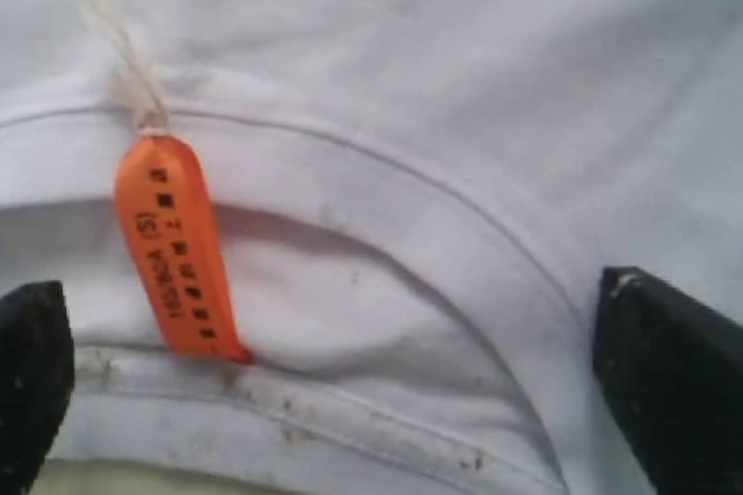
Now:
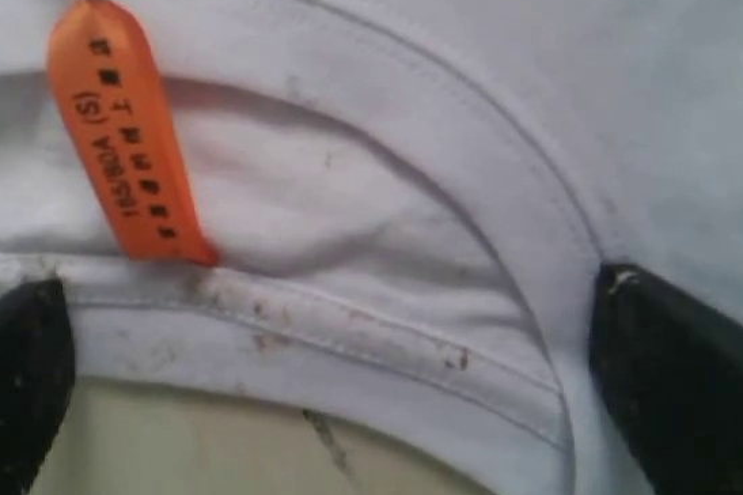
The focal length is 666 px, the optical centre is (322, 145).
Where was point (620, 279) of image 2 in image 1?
on the gripper
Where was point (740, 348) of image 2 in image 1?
on the gripper
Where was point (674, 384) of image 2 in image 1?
on the gripper
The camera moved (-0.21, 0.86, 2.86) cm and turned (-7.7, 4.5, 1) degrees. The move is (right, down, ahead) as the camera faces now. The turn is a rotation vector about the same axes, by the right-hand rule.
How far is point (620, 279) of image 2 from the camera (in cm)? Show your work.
Match in image 1: it moves with the camera, so can't triangulate
Depth by eye ≈ 10.9 cm
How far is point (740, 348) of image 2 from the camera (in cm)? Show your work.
Match in image 1: it moves with the camera, so can't triangulate
Depth by eye ≈ 8.7 cm
